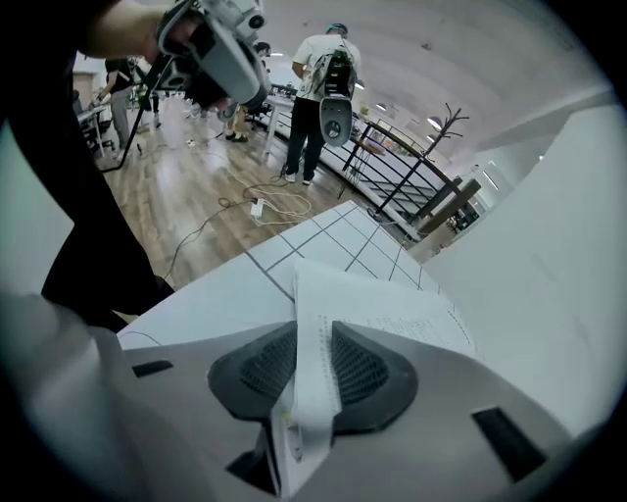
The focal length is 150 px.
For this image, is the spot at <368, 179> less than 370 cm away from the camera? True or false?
true

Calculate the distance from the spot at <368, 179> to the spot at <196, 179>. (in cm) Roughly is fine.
237 cm

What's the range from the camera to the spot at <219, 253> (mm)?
928 mm

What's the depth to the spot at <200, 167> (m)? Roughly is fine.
1.30 m

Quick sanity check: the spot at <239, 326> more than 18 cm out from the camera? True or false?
false

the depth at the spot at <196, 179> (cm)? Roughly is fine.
119 cm

